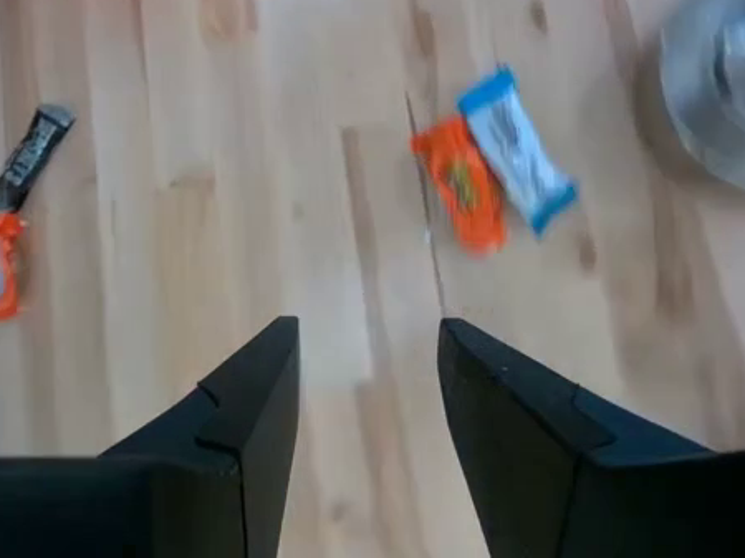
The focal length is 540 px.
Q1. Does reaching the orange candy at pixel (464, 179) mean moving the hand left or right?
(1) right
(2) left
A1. 1

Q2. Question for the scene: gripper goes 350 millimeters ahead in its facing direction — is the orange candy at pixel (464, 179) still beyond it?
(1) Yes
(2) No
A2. 2

